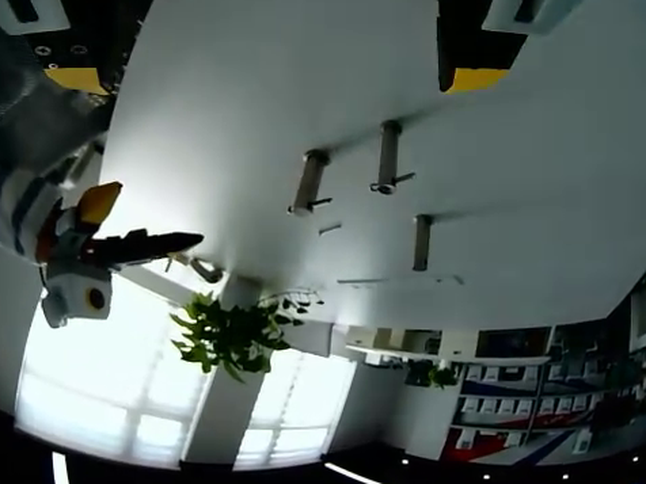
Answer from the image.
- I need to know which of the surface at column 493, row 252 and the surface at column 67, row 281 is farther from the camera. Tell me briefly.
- I think the surface at column 493, row 252.
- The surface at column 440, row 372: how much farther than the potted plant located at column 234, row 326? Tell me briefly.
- The surface at column 440, row 372 is 1.9 m farther back.
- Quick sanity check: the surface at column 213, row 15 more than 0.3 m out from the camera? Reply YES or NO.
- NO
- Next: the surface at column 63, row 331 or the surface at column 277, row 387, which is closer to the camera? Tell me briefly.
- The surface at column 63, row 331 is the nearer one.
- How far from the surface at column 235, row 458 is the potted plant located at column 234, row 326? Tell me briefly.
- About 2.9 m apart.
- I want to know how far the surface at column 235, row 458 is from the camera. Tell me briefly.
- About 2.5 m from the camera.
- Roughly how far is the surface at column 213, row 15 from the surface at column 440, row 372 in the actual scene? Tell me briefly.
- approx 3.4 m
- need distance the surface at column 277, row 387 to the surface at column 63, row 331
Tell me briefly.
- Around 2.4 m.
